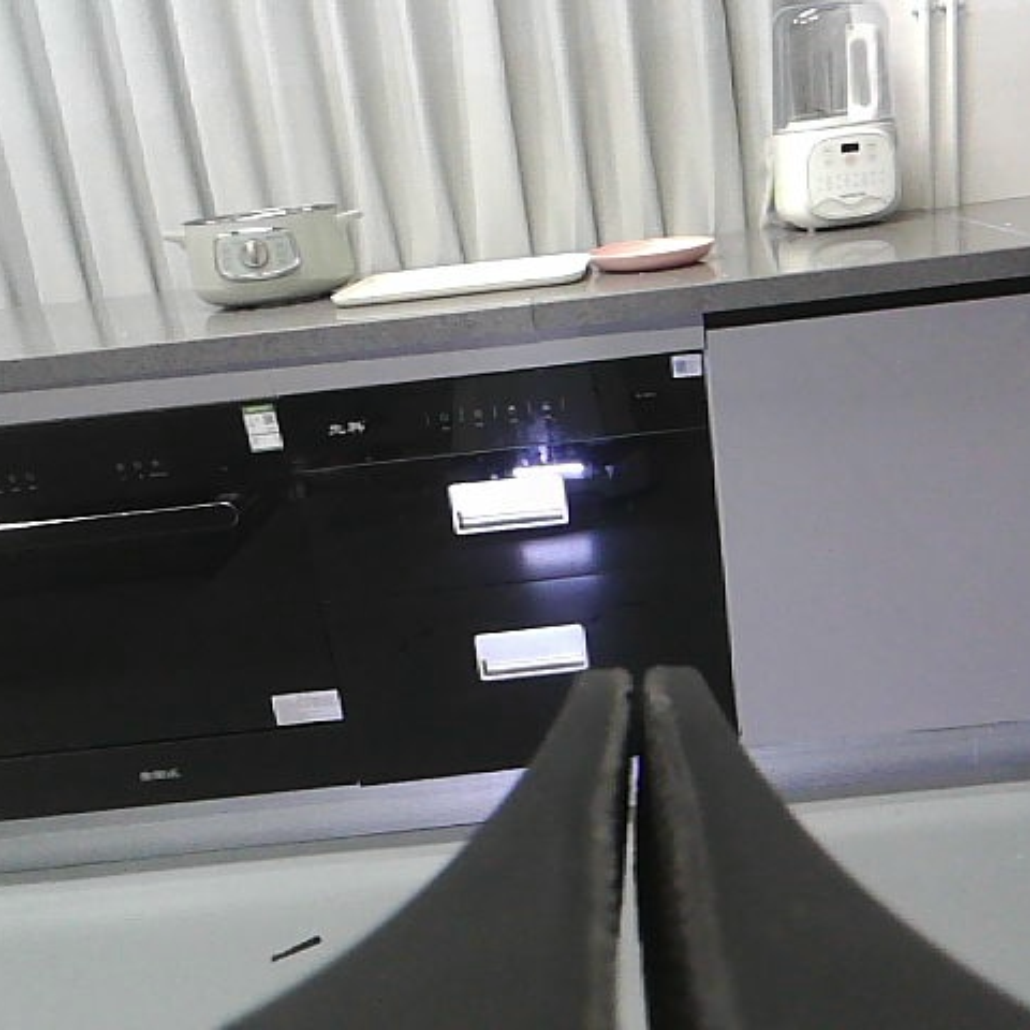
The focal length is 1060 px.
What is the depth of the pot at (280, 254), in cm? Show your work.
True size ≈ 24.2 cm
Edge pixels: (190, 267), (351, 244)
Size in pixels = √((351 − 190)² + (267 − 244)²) = 163 px
Distance = focal length × true size ÷ size in pixels = 1060 × 24.2 ÷ 163 = 157.4 cm
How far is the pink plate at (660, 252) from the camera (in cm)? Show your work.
True size ≈ 17.5 cm
Edge pixels: (593, 260), (708, 248)
Size in pixels = √((708 − 593)² + (260 − 248)²) = 116 px
Distance = focal length × true size ÷ size in pixels = 1060 × 17.5 ÷ 116 = 159.9 cm
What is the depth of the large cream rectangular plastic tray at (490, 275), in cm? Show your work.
True size ≈ 38.4 cm
Edge pixels: (334, 292), (586, 265)
Size in pixels = √((586 − 334)² + (292 − 265)²) = 253 px
Distance = focal length × true size ÷ size in pixels = 1060 × 38.4 ÷ 253 = 160.9 cm
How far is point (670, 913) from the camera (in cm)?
8.3
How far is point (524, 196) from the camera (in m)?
2.001
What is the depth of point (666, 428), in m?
1.484
